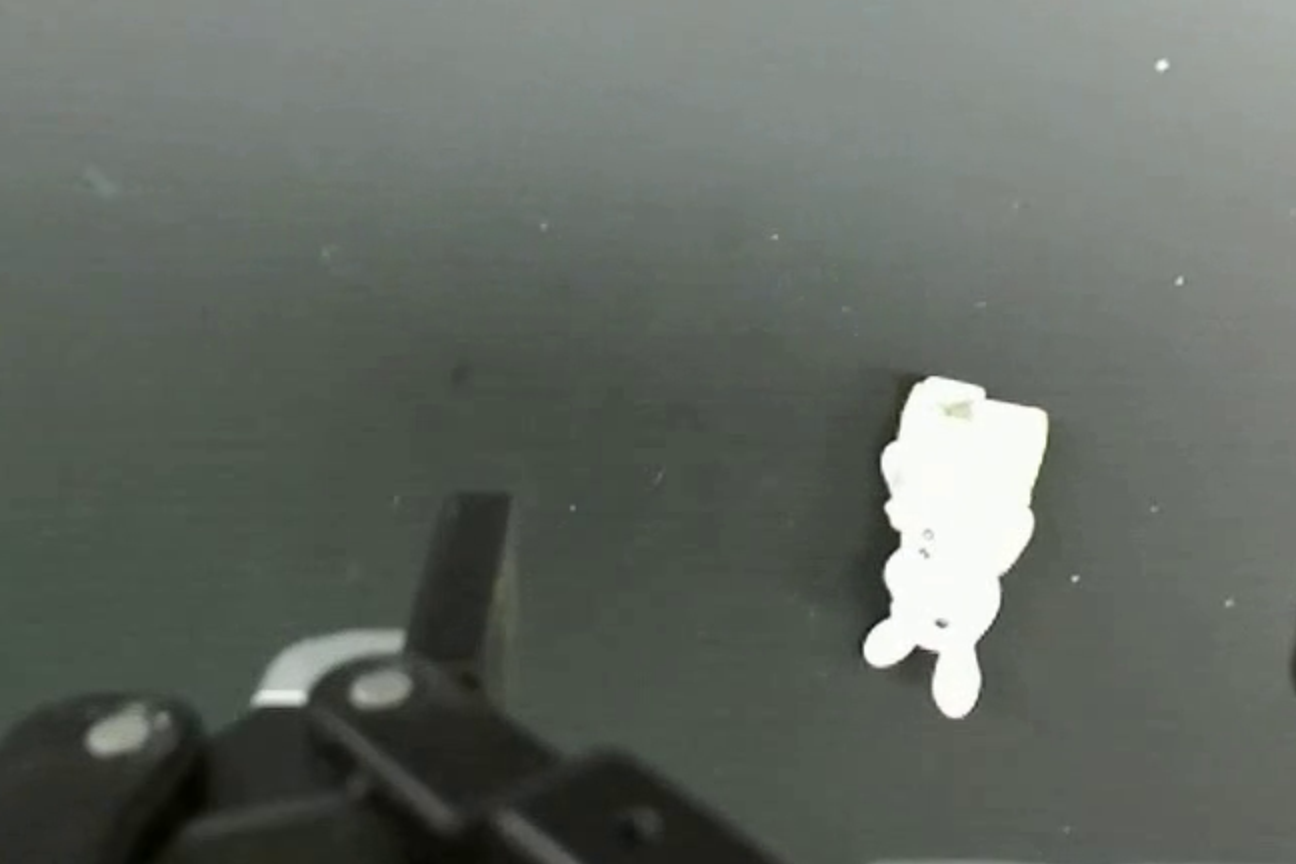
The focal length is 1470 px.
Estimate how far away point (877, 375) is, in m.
0.423
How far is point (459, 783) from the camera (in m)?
0.103
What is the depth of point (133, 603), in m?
0.474
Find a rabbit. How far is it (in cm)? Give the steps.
Position in the image: (963, 493)
Opposite edges: (932, 655), (974, 384)
Size in the image = sqrt((974 - 932)^2 + (655 - 384)^2) = 274 px
True size ≈ 8.1 cm
Distance from the camera = focal length * true size / size in the image = 1470 * 8.1 / 274 = 43.5 cm
